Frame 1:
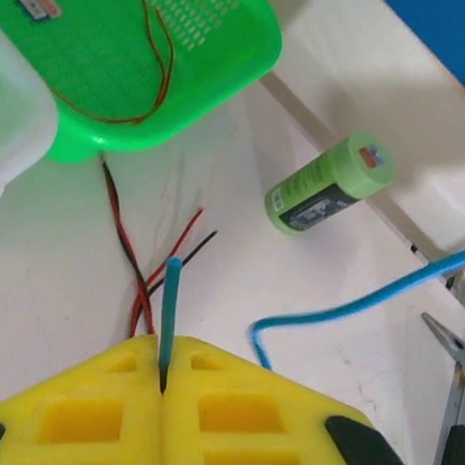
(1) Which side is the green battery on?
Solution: Right
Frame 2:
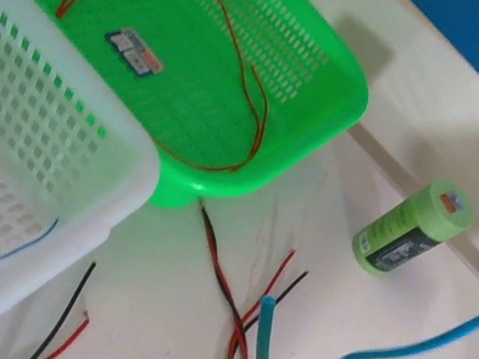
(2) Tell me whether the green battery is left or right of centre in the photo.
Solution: Right
